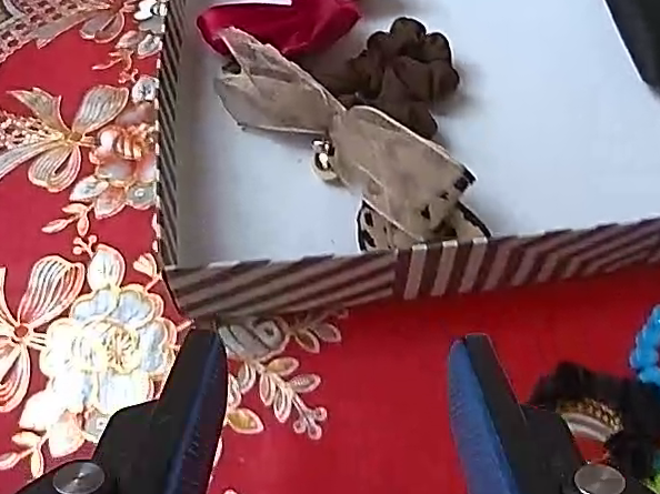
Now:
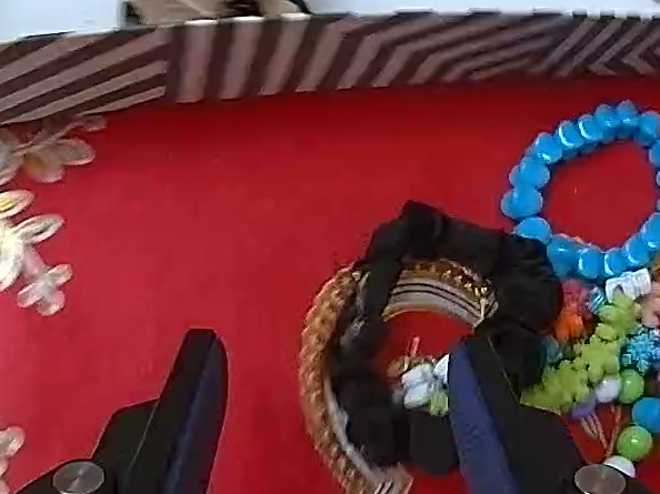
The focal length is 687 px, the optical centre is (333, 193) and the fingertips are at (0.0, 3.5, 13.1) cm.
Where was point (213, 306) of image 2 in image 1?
[426, 440]
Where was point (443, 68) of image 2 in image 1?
[584, 265]
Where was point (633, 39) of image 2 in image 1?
out of view
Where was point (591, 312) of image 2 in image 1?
out of view
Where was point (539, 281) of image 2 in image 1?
[655, 411]
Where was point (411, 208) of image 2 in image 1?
[563, 366]
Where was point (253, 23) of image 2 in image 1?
[453, 246]
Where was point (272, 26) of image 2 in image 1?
[465, 247]
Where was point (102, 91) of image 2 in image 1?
[349, 292]
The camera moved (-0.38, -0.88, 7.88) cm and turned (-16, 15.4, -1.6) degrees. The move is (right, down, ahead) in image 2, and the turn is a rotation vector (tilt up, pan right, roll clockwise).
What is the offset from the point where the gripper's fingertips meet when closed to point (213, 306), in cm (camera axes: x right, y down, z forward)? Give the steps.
Match in image 1: (426, 440)
Lens distortion: too large to triangulate
Estimated depth: about 15.6 cm
Right of the camera = (x - centre x) * depth / focal length = (213 - 333) * 15.6 / 687 = -2.7 cm
Down from the camera = (y - centre y) * depth / focal length = (306 - 193) * 15.6 / 687 = 2.6 cm
From the fingertips = (right, down, depth) - fingertips = (-2.7, 2.6, 15.6) - (0.0, 3.5, 13.1) = (-2.7, -0.9, 2.5) cm
Between the fingers? no
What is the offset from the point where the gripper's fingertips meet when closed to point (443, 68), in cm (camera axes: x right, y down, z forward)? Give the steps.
Match in image 1: (584, 265)
Lens distortion: too large to triangulate
Estimated depth: about 18.1 cm
Right of the camera = (x - centre x) * depth / focal length = (443 - 333) * 18.1 / 687 = 2.9 cm
Down from the camera = (y - centre y) * depth / focal length = (68 - 193) * 18.1 / 687 = -3.3 cm
From the fingertips = (right, down, depth) - fingertips = (2.9, -3.3, 18.1) - (0.0, 3.5, 13.1) = (2.9, -6.8, 5.0) cm
Between the fingers? no
